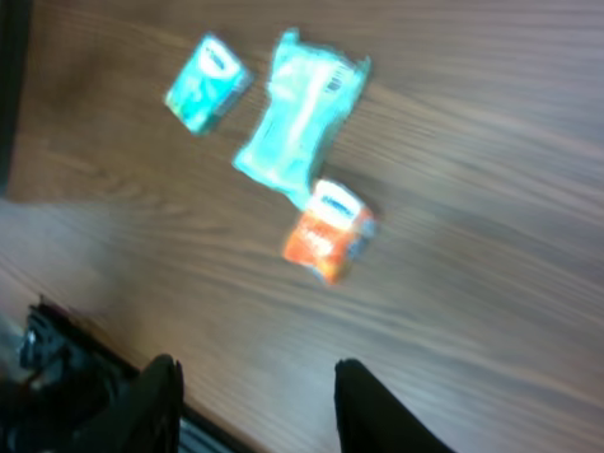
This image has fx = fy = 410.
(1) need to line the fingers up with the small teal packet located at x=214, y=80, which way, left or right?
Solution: left
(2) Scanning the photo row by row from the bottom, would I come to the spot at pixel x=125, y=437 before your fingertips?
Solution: yes
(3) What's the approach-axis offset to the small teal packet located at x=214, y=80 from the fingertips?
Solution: 30.5 centimetres
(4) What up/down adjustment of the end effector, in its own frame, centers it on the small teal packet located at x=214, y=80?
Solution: up: 3.8 centimetres
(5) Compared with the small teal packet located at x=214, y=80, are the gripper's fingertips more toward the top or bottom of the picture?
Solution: bottom
